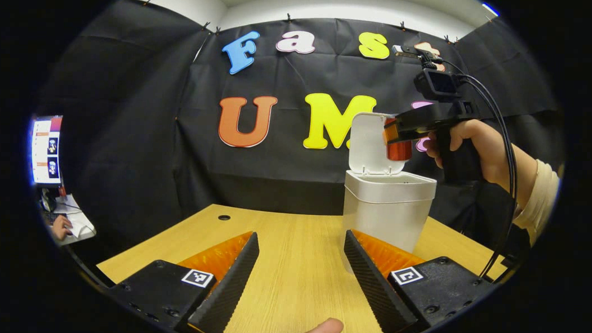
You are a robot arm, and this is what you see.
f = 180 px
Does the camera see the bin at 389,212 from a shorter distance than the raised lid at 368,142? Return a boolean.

True

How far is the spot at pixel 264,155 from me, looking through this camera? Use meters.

0.760 m.

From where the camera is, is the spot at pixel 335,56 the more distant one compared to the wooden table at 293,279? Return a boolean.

True

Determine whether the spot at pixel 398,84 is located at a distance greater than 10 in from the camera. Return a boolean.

True

